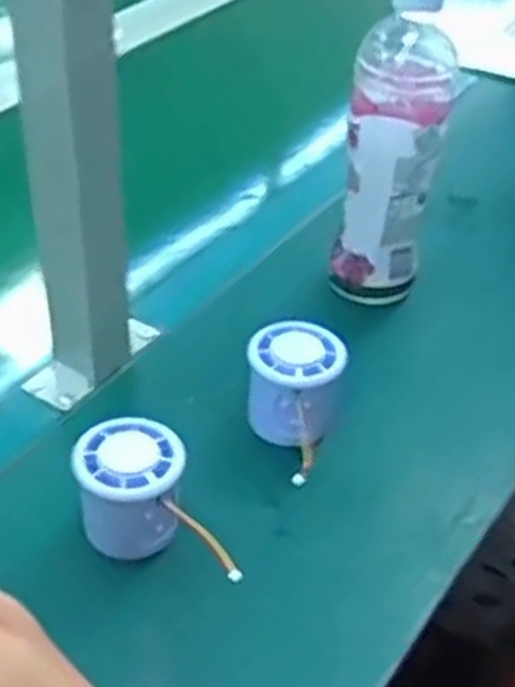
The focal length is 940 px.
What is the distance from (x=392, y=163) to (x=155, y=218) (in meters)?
1.16

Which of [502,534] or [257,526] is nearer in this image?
[257,526]

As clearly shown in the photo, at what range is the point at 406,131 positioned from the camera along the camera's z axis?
1.979ft

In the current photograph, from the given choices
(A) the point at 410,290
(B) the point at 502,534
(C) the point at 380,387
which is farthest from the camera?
(B) the point at 502,534

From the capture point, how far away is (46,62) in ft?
1.57

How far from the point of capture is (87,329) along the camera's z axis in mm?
572

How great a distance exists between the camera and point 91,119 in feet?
1.64

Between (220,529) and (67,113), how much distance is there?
239 millimetres

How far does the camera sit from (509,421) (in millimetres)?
593

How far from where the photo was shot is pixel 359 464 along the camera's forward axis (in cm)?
55.2

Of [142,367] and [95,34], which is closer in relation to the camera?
[95,34]

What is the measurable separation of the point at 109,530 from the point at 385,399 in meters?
0.19

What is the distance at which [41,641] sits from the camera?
13.82 inches

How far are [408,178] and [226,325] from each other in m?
0.15

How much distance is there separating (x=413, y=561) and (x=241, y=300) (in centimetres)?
22.0

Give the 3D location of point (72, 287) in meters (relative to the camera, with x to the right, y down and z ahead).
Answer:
(-0.110, -0.033, 0.556)

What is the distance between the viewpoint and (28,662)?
335mm

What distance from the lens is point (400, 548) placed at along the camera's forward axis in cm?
52.9

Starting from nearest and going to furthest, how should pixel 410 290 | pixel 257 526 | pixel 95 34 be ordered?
pixel 95 34, pixel 257 526, pixel 410 290

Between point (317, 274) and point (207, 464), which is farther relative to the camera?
point (317, 274)

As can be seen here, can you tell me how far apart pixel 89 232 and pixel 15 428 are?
13.8cm

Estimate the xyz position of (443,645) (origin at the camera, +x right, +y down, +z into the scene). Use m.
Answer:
(0.204, 0.330, 1.010)

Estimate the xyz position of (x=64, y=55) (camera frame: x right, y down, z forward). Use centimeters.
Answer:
(-9.6, -14.2, 47.3)
